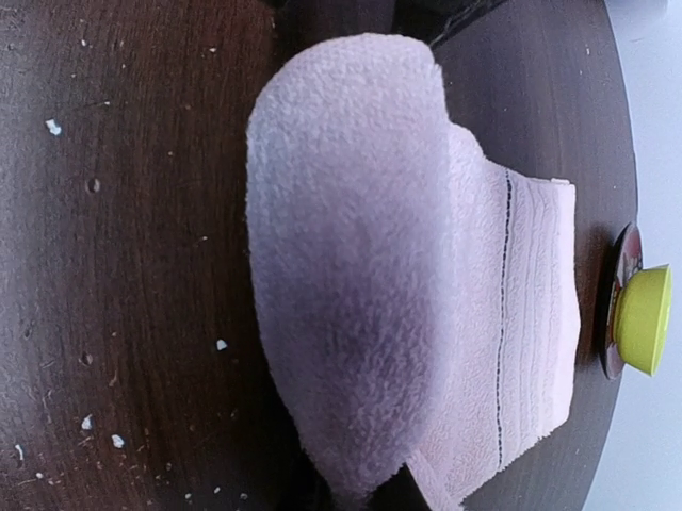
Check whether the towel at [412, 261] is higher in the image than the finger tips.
yes

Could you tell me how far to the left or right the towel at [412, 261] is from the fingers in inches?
0.4 in to the right

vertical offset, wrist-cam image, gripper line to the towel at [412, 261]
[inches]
2.4 in up

